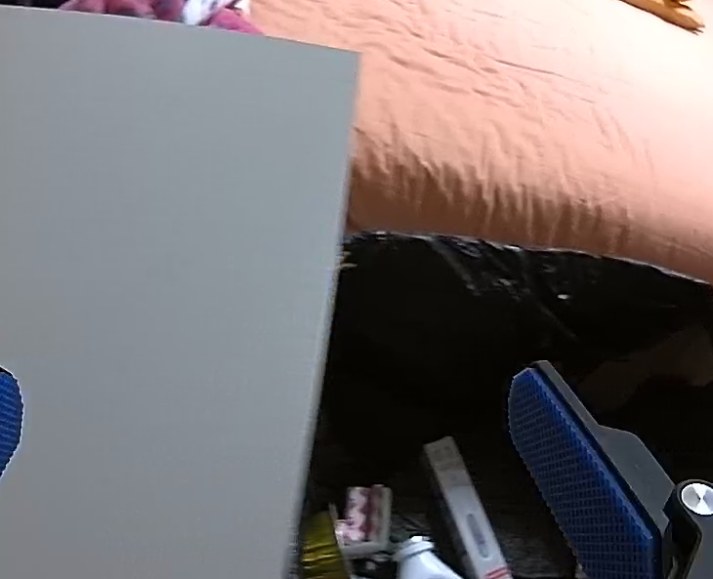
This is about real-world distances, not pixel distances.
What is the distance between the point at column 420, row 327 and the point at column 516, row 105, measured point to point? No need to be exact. 61cm.
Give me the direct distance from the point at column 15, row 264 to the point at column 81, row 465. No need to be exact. 10cm.
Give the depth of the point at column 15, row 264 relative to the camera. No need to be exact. 22cm.
